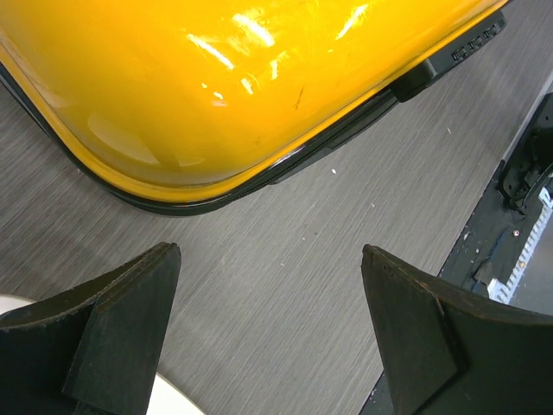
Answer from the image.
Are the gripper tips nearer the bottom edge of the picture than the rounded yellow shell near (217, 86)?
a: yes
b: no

a

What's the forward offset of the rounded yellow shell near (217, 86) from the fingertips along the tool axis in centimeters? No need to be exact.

1 cm

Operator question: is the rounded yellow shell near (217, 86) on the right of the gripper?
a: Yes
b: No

b

